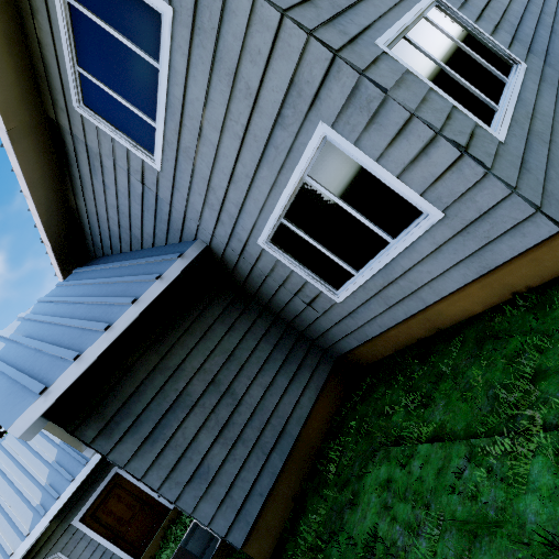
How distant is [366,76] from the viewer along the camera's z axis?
2784 millimetres

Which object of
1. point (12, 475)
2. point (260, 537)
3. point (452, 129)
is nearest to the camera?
point (452, 129)

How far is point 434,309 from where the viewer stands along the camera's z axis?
4.07 metres

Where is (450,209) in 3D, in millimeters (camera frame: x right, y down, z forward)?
(1526, -615, 3144)

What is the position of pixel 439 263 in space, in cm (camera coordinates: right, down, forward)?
(163, -15, 358)

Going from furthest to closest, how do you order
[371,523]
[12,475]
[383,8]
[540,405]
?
[12,475]
[383,8]
[371,523]
[540,405]

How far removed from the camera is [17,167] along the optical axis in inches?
218

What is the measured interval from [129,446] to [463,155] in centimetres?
476

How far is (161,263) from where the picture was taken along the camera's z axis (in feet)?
17.9

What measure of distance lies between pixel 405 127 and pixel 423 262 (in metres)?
1.41

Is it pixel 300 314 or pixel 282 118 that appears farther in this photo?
pixel 300 314

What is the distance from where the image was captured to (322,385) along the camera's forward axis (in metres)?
5.60

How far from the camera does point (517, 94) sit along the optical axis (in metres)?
3.68

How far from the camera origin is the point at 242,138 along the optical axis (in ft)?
12.4

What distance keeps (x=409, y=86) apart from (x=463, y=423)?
2.89 m

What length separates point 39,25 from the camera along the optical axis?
4143 millimetres

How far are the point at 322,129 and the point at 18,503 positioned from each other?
517 inches

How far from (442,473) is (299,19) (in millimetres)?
3788

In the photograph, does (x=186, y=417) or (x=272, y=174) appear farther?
(x=186, y=417)

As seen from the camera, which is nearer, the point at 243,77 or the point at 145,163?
the point at 243,77

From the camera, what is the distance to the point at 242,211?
180 inches

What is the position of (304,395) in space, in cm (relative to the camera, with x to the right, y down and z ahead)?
(39, 182, 540)

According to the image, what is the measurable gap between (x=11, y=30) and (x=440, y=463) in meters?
6.37
